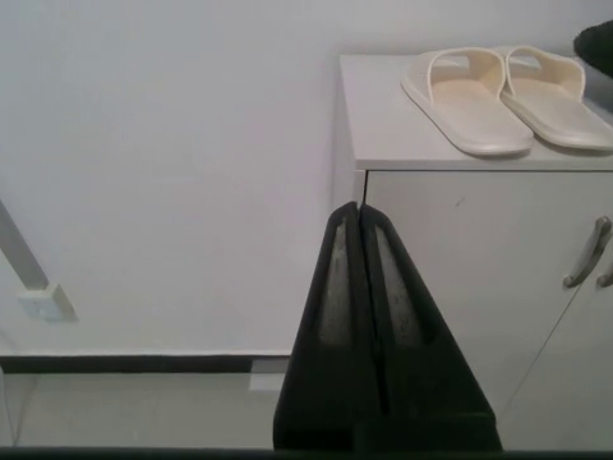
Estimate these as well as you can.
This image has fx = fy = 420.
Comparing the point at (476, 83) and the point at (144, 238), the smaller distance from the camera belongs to the point at (476, 83).
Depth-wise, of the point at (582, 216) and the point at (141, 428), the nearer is the point at (582, 216).
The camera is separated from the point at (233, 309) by 73 cm.
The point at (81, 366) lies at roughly 82 cm from the camera.
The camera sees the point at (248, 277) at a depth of 68 cm.
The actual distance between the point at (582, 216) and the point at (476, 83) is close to 14 cm.
